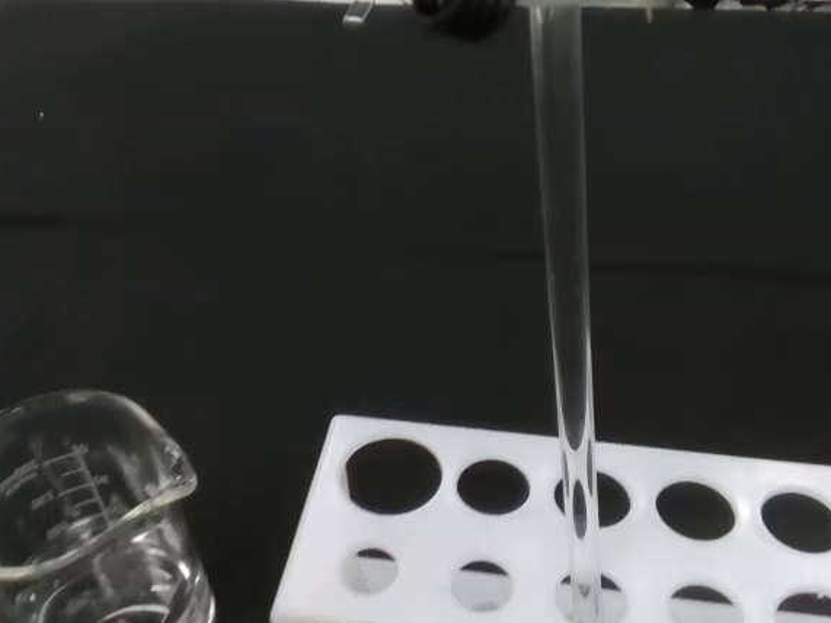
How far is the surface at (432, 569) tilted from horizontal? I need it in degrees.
0°.
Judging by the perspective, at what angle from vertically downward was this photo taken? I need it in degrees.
49°.
